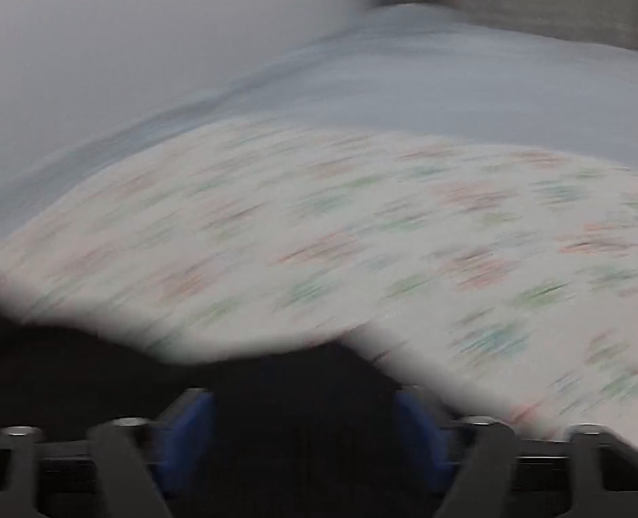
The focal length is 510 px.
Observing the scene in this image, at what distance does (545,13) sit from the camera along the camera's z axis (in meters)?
1.794

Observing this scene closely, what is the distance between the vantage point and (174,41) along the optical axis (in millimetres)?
1391

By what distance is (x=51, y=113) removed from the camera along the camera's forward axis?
3.805ft

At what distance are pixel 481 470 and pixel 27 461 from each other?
7.6cm

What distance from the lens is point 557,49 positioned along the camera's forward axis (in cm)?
68.7

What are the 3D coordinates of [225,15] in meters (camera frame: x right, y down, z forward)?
(-0.301, -0.805, 1.511)

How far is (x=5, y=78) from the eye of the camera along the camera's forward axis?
1030 millimetres

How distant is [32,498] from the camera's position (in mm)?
60

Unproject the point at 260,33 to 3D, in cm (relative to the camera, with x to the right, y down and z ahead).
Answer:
(-19.8, -79.0, 164.0)

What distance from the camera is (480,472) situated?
7.3 cm

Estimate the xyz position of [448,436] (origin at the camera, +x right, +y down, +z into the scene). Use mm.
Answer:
(25, 34, 90)

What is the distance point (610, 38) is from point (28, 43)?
2039 mm

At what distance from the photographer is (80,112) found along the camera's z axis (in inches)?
48.23

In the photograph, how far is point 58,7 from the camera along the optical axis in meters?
1.077
